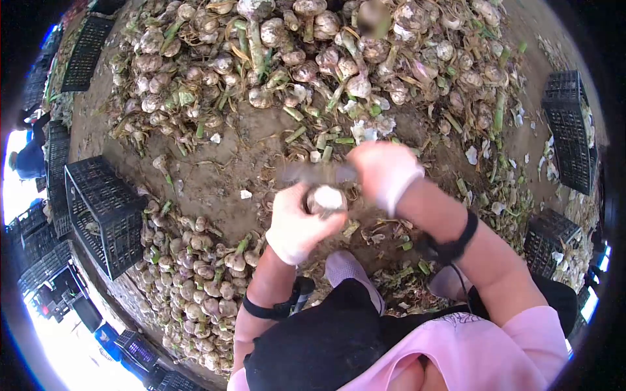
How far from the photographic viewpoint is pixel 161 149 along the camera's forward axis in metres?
0.472

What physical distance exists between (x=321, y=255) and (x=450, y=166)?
0.392 metres

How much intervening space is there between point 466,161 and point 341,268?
41.8 cm

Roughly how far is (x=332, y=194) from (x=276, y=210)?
0.071 m

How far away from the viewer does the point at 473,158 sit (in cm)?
37.2

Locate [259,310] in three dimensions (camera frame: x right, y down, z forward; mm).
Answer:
(-75, 168, 253)

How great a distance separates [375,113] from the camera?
37.1 centimetres

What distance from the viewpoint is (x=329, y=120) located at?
411 millimetres

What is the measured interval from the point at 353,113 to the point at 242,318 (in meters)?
0.426

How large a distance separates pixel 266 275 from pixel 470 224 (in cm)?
28.0

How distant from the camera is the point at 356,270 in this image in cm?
44.7

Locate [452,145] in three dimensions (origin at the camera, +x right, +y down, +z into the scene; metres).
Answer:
(0.338, -0.120, 0.376)

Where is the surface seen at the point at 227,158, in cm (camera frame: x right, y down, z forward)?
(-20.5, -9.3, 45.8)

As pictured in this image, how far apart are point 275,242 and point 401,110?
37.0 cm

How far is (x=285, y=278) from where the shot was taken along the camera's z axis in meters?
0.260

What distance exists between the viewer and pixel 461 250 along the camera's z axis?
205 millimetres

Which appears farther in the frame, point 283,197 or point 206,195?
point 206,195

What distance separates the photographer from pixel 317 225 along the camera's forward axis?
0.692 ft

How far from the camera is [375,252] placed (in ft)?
1.519
